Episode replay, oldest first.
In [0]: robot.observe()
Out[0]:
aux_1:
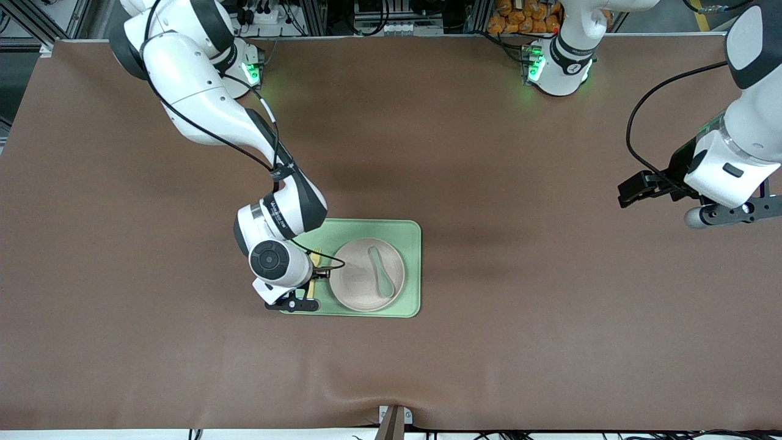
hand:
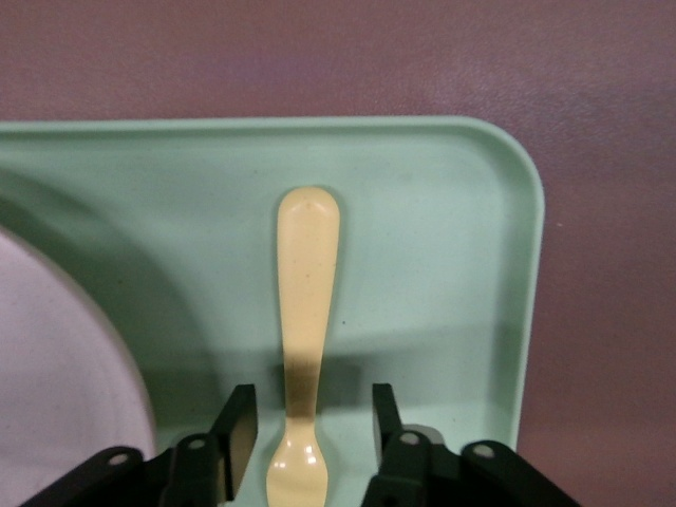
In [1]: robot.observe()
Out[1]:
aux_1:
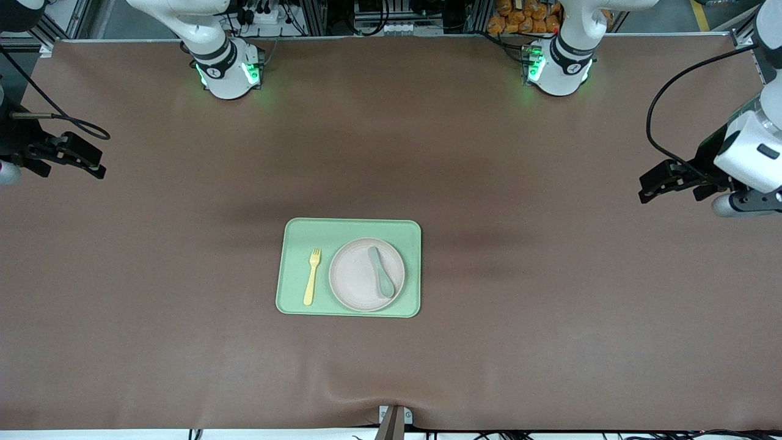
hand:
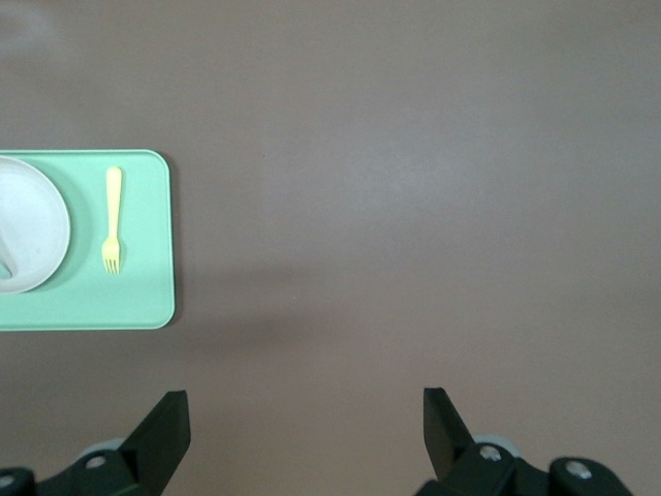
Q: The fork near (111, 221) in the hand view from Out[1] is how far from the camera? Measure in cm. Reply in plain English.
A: The distance from the camera to the fork near (111, 221) in the hand view from Out[1] is 58.9 cm.
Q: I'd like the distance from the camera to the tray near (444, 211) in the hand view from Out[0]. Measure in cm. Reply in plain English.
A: The tray near (444, 211) in the hand view from Out[0] appears at a camera distance of 15.0 cm.
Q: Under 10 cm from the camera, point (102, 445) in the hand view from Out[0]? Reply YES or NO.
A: NO
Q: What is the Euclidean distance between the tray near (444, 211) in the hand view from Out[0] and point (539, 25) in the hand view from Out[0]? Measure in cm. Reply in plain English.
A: Straight-line distance, the tray near (444, 211) in the hand view from Out[0] to point (539, 25) in the hand view from Out[0]: 7.0 cm.
